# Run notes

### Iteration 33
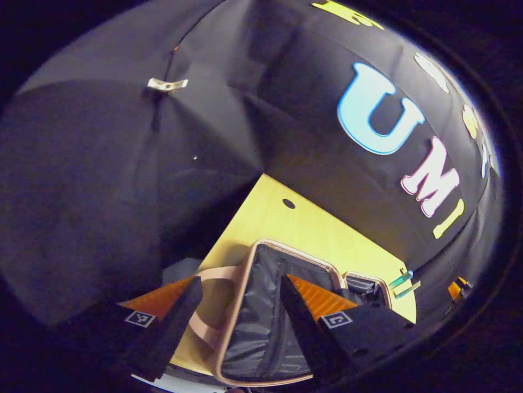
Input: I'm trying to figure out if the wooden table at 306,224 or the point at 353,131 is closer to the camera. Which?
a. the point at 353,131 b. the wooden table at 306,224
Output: a
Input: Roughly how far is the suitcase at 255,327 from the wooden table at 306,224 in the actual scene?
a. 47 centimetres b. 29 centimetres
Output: a
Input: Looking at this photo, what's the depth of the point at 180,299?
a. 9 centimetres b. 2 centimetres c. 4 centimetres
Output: a

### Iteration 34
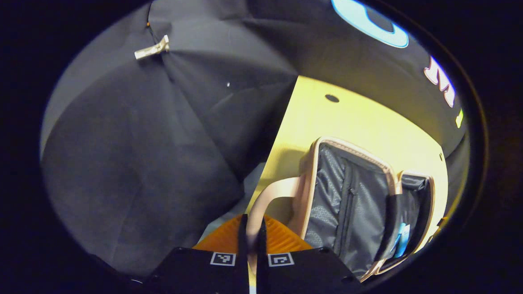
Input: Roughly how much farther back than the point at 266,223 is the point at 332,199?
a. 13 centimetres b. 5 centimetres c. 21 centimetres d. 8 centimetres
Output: d
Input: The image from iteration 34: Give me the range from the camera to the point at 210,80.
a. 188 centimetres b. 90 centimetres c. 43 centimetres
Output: c
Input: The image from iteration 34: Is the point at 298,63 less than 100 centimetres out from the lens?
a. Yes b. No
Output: a

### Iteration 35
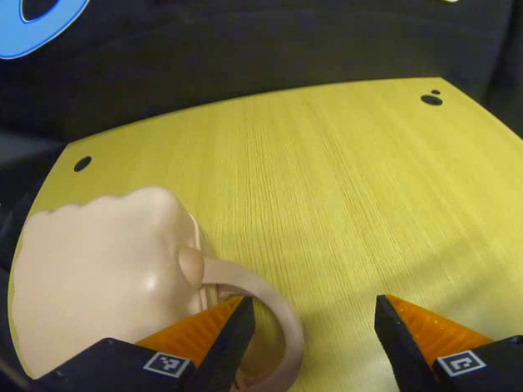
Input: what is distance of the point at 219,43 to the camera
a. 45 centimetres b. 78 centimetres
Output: a

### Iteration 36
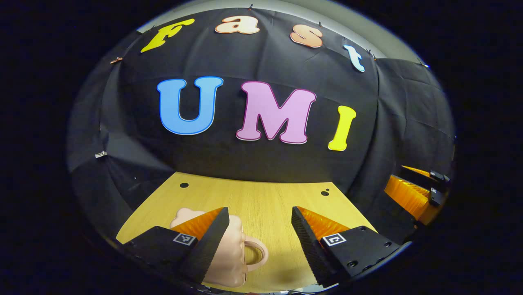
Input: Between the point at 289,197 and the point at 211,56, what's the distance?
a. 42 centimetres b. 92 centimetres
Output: b
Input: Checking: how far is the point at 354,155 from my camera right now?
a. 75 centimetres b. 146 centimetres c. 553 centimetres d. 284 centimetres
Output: a

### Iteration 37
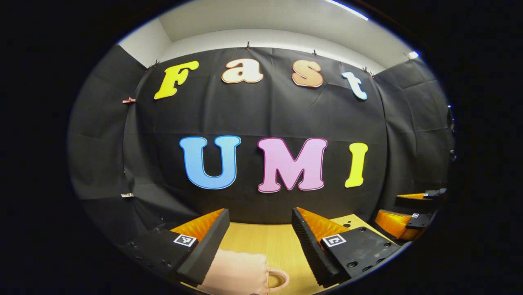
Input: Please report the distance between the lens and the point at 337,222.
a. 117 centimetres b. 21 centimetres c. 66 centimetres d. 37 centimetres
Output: c
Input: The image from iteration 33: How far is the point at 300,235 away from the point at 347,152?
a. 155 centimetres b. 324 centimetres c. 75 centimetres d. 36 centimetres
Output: d

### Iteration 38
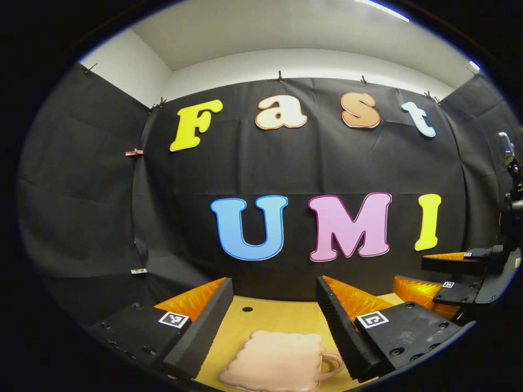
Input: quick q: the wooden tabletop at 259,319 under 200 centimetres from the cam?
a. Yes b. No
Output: a
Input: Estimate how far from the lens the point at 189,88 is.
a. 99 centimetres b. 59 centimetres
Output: a
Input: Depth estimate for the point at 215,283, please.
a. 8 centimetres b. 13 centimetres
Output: b
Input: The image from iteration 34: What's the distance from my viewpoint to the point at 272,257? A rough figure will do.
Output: 6 centimetres.
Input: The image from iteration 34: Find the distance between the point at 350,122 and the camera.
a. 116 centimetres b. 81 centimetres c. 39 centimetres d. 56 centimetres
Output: c
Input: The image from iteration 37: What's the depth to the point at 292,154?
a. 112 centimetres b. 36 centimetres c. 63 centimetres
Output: c
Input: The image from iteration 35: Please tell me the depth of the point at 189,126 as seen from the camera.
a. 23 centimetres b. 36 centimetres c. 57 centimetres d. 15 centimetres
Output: c
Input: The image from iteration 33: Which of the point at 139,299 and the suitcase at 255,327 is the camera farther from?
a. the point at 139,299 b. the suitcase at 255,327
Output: b
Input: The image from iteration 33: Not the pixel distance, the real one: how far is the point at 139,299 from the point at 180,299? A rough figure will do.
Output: 3 centimetres.
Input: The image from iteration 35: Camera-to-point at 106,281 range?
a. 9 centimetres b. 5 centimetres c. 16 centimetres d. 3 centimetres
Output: c
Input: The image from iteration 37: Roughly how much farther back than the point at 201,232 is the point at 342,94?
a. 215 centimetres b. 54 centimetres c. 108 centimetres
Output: b
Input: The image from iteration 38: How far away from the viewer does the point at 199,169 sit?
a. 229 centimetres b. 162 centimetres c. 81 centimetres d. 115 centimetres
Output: c
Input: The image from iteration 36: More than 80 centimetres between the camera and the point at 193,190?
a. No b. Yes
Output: a
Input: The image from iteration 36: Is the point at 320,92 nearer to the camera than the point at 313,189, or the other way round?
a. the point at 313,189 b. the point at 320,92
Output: b
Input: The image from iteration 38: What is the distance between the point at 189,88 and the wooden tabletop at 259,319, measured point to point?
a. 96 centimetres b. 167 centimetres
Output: b
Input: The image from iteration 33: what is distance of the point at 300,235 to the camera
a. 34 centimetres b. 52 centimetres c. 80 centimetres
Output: b
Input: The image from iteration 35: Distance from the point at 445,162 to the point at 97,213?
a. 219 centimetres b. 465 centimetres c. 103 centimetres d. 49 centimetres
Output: d
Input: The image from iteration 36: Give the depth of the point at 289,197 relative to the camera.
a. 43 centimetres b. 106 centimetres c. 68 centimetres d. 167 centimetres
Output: c
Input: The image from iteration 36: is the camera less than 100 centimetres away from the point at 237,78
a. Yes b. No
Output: a
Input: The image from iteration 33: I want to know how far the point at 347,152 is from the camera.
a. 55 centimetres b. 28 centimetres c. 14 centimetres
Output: a
